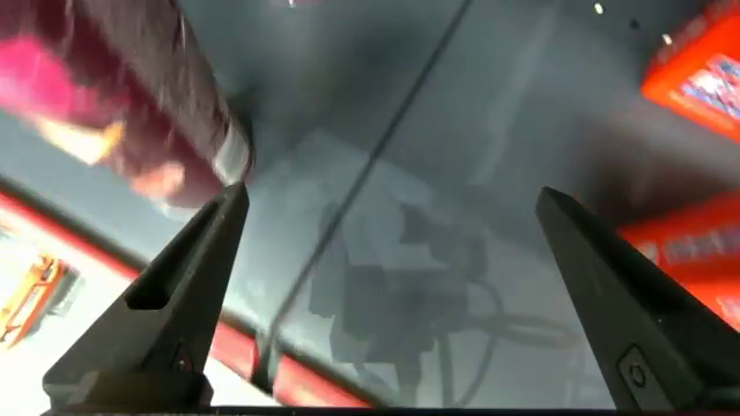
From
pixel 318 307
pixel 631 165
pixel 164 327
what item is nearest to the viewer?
pixel 164 327

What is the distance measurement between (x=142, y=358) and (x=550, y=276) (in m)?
0.213

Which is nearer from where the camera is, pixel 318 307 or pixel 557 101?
pixel 318 307

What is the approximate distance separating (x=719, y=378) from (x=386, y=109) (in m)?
0.217

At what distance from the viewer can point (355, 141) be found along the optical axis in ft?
0.799

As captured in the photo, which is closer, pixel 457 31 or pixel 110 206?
pixel 110 206

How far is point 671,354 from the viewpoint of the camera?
0.220 ft

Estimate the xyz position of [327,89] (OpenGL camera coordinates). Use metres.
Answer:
(-0.028, 0.079, -0.255)

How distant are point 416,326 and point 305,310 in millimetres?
61

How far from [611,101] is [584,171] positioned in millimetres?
59

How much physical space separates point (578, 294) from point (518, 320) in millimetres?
123

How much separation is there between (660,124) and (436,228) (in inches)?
6.85

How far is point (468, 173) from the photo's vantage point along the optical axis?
23.9 centimetres

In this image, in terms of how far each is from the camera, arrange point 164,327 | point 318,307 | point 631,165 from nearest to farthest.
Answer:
point 164,327, point 318,307, point 631,165

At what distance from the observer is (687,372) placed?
64mm

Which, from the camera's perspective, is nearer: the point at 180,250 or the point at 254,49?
the point at 180,250

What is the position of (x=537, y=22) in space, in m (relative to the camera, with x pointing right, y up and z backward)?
(0.119, 0.130, -0.265)

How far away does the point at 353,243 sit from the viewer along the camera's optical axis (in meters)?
0.221

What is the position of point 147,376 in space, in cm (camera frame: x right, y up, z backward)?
(-3.7, -2.8, -6.2)

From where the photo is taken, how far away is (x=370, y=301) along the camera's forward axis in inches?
8.27

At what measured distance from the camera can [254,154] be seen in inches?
9.42

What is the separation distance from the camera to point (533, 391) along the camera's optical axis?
19.8 centimetres

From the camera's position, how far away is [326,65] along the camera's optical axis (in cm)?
26.1
